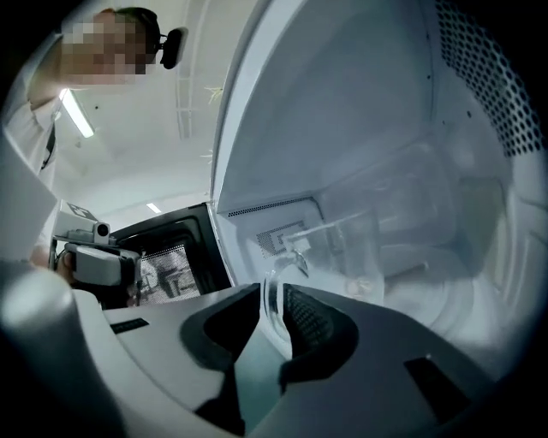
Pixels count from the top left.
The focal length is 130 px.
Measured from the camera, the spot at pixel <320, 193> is 330 mm away.
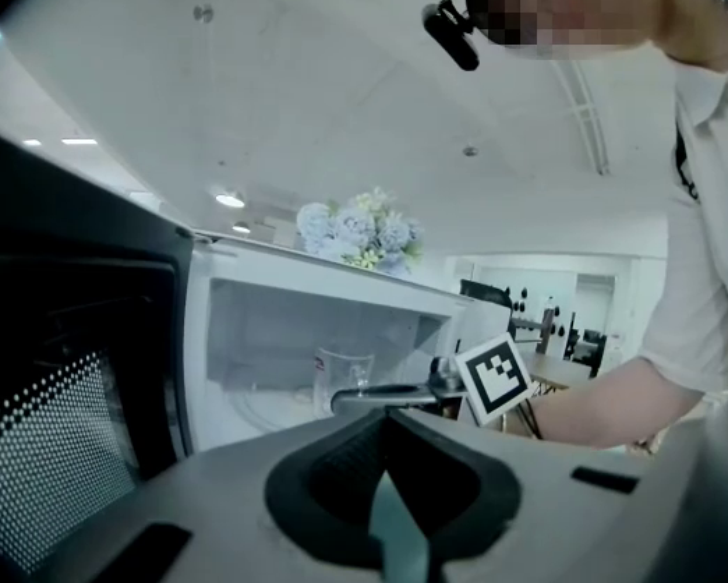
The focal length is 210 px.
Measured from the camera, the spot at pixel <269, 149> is 3408 mm away.
